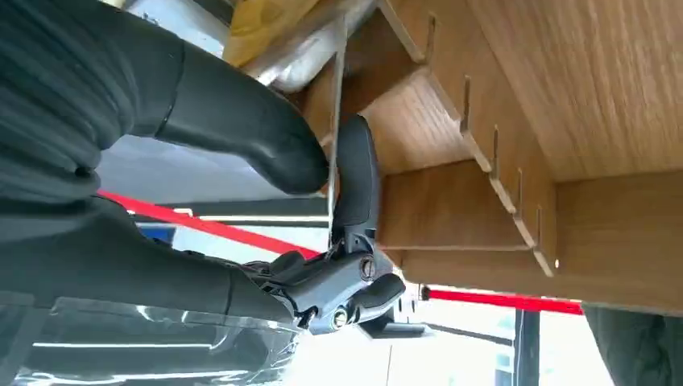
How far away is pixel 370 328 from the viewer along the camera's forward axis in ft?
3.726

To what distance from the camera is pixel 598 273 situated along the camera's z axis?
0.618ft

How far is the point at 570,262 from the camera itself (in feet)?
0.651

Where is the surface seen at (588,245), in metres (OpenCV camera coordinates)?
(0.139, 0.028, 0.195)

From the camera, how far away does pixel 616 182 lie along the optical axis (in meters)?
0.194

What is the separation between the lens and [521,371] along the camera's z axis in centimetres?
275.8

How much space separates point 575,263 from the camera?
0.197m

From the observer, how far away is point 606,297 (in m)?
0.184

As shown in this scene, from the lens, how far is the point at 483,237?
0.682 ft

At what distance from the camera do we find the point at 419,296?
1.450 metres
